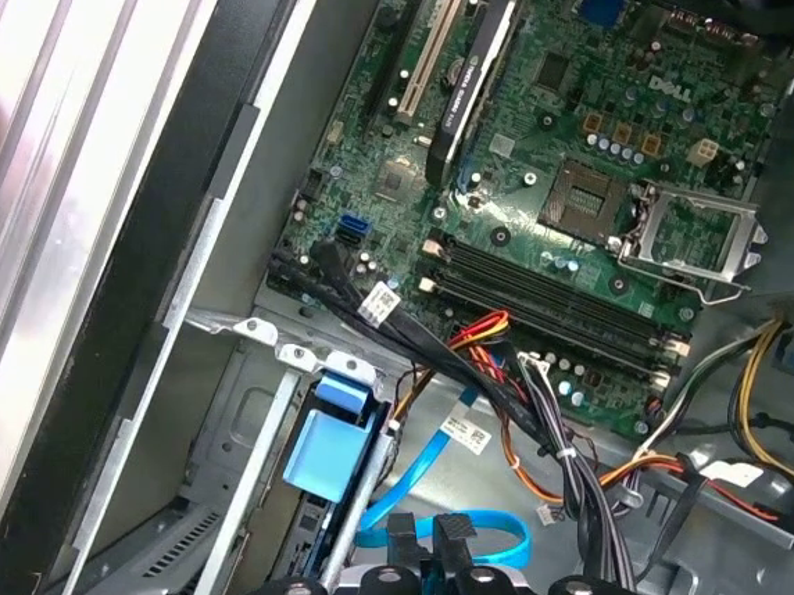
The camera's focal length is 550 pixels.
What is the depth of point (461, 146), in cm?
26.8
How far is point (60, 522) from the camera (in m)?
0.169
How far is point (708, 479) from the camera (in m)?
0.248
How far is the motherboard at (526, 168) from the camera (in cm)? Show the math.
Actual size ≈ 25.1 cm
Opposite edges: (343, 90), (751, 265)
Size in the image = sqrt((751 - 343)^2 + (265 - 90)^2) = 444 px
Distance from the camera = focal length * actual size / size in the image = 550 * 25.1 / 444 = 31.1 cm
